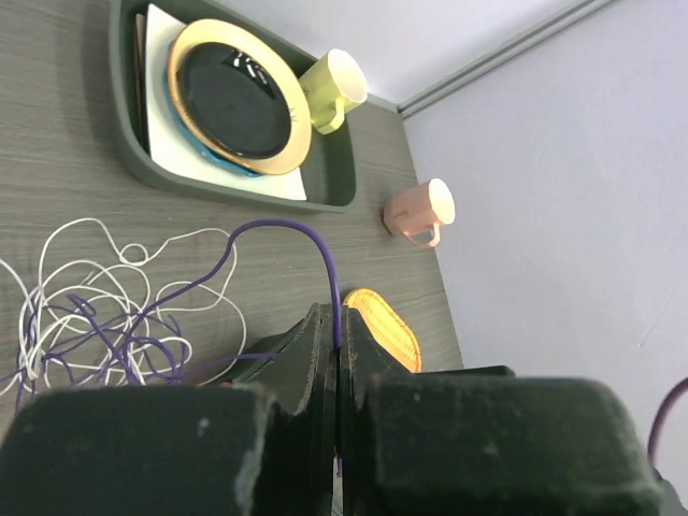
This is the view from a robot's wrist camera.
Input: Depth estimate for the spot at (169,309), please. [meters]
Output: roughly 0.443 m
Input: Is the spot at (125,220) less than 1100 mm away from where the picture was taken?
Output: yes
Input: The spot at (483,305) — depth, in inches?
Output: roughly 34.5 in
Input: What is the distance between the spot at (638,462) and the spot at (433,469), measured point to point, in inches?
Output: roughly 0.6 in
